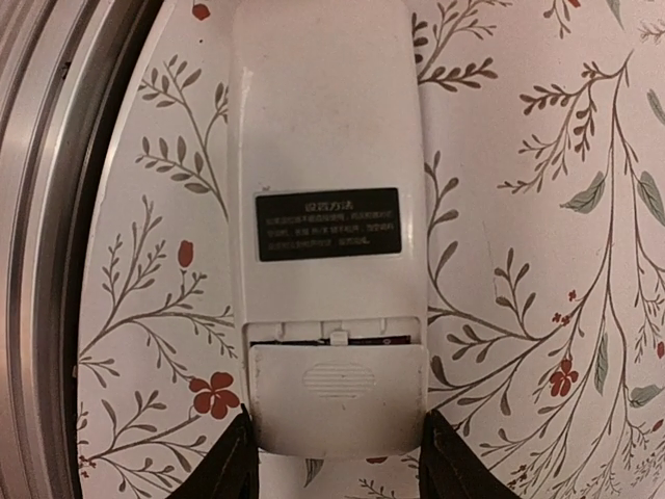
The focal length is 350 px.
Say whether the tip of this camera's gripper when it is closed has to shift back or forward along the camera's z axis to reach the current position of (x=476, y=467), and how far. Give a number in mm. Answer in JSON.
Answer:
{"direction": "back", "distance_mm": 32}

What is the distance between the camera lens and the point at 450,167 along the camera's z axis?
0.356 ft

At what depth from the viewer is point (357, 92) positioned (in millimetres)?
89

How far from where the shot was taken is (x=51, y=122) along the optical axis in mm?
103

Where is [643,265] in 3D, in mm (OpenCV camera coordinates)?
(134, 8, 113)

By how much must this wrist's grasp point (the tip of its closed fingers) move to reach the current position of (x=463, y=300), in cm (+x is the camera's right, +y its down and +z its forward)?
(4.1, -3.5, 1.7)

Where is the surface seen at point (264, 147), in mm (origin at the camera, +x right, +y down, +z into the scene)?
(-18, -26, 89)

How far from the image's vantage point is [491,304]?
0.111 meters

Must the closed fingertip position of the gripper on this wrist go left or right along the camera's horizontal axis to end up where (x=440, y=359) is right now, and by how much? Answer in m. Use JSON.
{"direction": "right", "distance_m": 0.034}

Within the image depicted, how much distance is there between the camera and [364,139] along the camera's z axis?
0.294ft

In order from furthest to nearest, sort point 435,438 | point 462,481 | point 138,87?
point 138,87
point 435,438
point 462,481

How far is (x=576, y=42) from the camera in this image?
0.107m

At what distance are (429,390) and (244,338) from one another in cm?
6.5

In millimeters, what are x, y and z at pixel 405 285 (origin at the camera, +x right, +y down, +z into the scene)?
(19, 10, 92)

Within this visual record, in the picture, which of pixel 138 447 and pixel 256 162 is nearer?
pixel 256 162

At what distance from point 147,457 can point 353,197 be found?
0.127m

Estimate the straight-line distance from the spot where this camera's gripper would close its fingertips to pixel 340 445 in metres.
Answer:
0.005

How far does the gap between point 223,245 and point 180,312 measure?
0.027m

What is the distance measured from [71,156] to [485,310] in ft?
0.531

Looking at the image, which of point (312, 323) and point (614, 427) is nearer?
point (312, 323)

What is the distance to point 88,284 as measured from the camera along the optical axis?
10.7 centimetres

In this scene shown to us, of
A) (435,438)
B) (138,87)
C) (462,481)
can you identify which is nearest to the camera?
(462,481)

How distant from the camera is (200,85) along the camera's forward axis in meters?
0.105

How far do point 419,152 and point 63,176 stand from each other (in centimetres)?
12.7

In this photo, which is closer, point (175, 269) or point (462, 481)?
point (462, 481)

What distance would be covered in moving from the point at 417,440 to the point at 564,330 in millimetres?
71

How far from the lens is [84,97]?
0.105 metres
